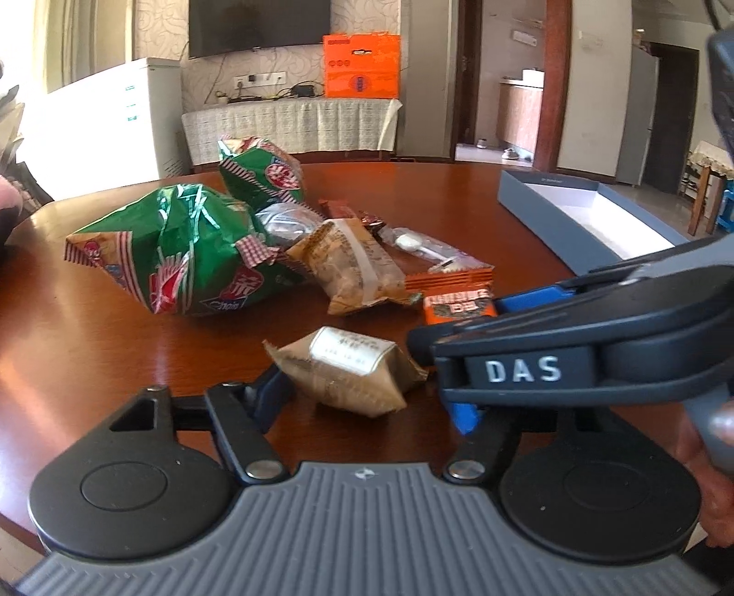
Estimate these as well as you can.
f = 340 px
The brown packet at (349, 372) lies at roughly 0.15 meters from the camera.
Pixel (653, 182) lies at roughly 3.14 meters from the camera.
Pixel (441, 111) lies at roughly 2.15 meters from the camera.
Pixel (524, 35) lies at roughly 2.85 meters from the camera.
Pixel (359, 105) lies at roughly 1.70 meters from the camera.
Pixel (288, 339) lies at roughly 0.20 meters from the camera.
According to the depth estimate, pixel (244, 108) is 1.64 meters from the camera.
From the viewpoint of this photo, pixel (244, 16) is 1.58 meters away.
